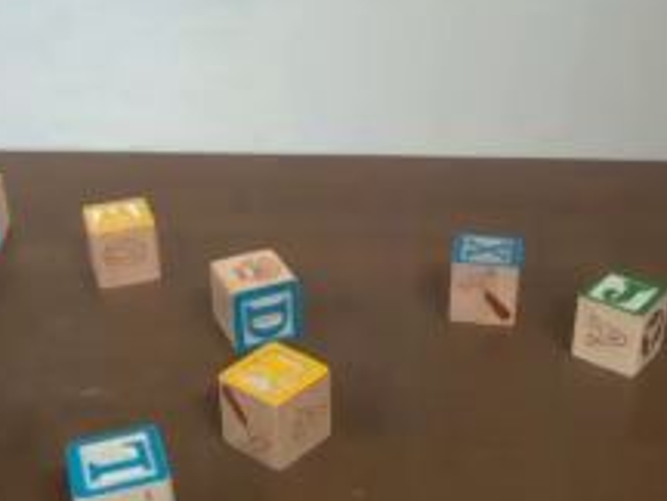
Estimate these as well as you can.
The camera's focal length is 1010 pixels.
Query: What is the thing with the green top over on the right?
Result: It's a wooden toy alphabet block.
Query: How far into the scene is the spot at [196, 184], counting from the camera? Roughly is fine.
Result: 59 centimetres.
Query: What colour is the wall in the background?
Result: Pale grey or off-white
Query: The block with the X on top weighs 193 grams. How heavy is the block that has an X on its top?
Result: 193 grams
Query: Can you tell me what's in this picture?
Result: Several wooden alphabet blocks with colourful painted faces are scattered across a dark brown surface in front of a pale wall.
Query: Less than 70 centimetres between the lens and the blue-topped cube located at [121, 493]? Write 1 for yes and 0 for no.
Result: 1
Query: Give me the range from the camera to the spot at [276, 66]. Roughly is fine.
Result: 61 centimetres.
